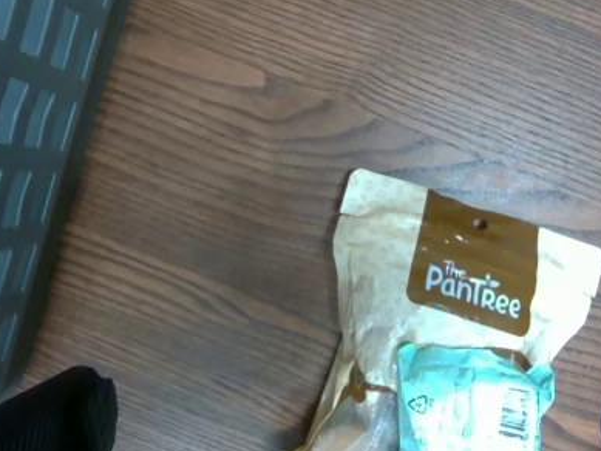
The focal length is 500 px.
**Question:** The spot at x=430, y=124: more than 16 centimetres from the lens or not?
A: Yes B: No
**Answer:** A

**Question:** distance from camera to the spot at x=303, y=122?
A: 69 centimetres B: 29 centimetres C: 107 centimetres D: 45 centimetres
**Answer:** B

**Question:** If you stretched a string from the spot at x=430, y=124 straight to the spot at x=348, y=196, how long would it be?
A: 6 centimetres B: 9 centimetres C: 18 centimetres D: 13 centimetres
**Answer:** A

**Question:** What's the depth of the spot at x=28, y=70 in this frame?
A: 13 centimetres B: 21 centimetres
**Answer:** B

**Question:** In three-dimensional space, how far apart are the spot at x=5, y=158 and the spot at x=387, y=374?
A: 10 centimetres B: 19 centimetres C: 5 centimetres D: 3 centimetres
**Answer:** B

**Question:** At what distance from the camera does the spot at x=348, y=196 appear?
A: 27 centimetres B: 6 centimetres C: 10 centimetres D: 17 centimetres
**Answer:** A

